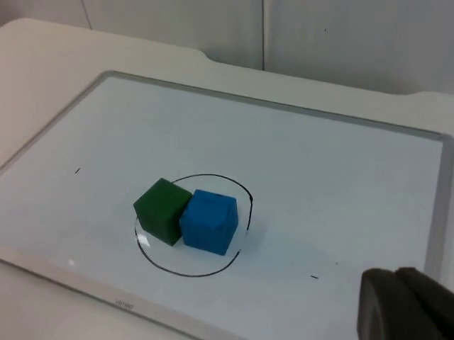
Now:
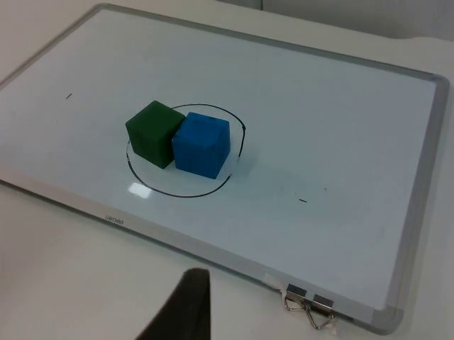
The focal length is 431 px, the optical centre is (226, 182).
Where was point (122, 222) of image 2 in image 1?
[132, 306]
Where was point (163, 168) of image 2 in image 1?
[172, 245]
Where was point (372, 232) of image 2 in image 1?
hidden
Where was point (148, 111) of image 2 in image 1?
[155, 191]
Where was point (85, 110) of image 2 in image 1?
[93, 184]
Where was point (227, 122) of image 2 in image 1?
[234, 199]
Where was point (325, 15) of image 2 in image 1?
[326, 73]
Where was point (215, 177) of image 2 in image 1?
[224, 253]
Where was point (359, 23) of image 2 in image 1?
[360, 80]
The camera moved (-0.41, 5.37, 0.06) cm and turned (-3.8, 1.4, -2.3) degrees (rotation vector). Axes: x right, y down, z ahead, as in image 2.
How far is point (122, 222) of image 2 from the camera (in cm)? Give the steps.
Match in image 1: (132, 306)
Lens distortion: small
Corrected for the turn = (132, 306) rotated by (3.8, -1.4, 2.3) degrees = (118, 272)
Disparity in y = 272 - 222 = 50 px
Pixels from centre = 272 - 182 = 90 px
Depth = (focal length · move down - pixels from centre · move ahead) / disparity = (431 · 5.37 - 90 · 0.06) / 50 = (2314.47 - 5.4) / 50 = 2309.07 / 50 = 46.2 cm
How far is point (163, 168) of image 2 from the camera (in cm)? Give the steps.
Match in image 1: (172, 245)
Lens distortion: small
Corrected for the turn = (172, 245) rotated by (3.8, -1.4, 2.3) degrees = (160, 214)
Disparity in y = 214 - 168 = 46 px
Pixels from centre = 214 - 182 = 32 px
Depth = (focal length · move down - pixels from centre · move ahead) / disparity = (431 · 5.37 - 32 · 0.06) / 46 = (2314.47 - 1.92) / 46 = 2312.55 / 46 = 50.3 cm
